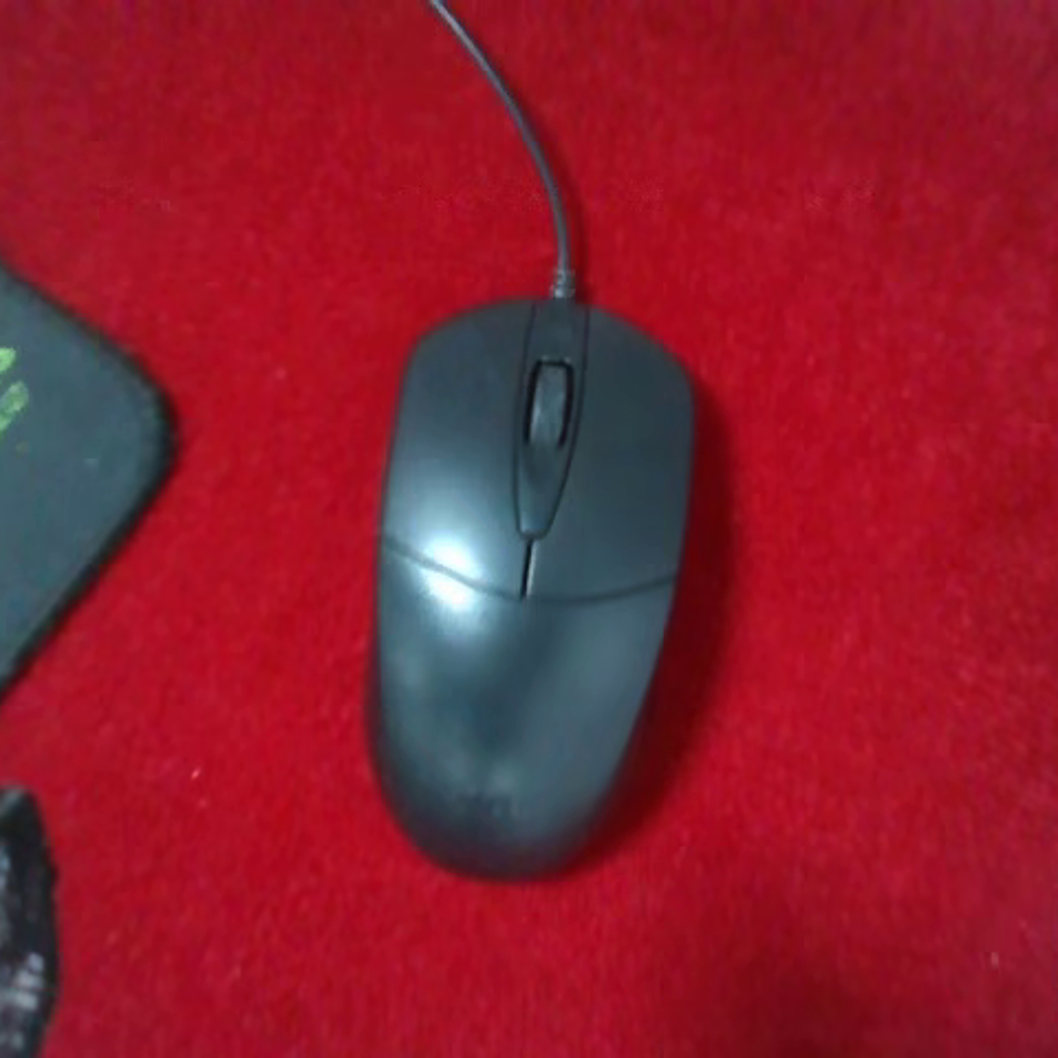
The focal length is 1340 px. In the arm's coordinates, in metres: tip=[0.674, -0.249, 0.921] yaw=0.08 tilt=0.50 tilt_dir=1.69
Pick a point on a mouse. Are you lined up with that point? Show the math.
Mouse: at (534, 508)
Spot straight below the gripper: (531, 768)
Gap right in the picture: about 0.001 m
Gap up in the picture: about 0.046 m
Picture right, in the arm's axes = (cos(yaw), sin(yaw)) = (cos(0.08), sin(0.08)) = (0.997, 0.080)
Picture up, in the arm's axes = (-sin(yaw), cos(yaw)) = (-0.080, 0.997)
Move = gap right * picture right + gap up * picture up = 0.001 * (0.997, 0.080) + 0.046 * (-0.080, 0.997) = (-0.003, 0.046) m
New position = tip + move = (0.674, -0.249) + (-0.003, 0.046) = (0.671, -0.203) m
Length of the move = sqrt((-0.003)^2 + 0.046^2) = 0.046 m
Lined up (within 0.02 m)? 0.046 >= 0.02, so no
